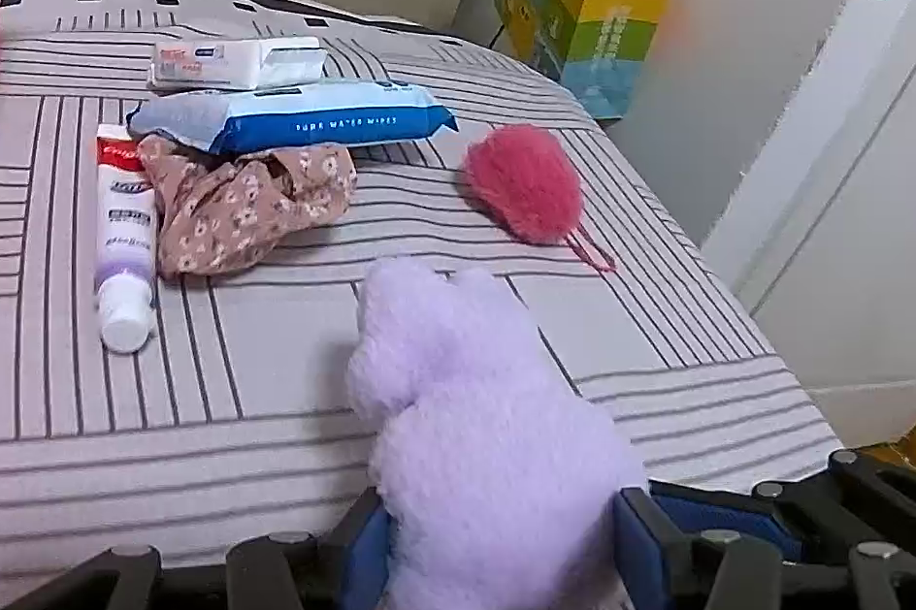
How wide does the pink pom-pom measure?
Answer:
44 mm
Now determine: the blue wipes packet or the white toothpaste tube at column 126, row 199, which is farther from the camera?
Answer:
The blue wipes packet
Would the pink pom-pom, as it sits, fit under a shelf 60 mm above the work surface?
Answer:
Yes
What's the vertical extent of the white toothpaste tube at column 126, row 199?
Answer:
18 mm
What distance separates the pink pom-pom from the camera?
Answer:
322 mm
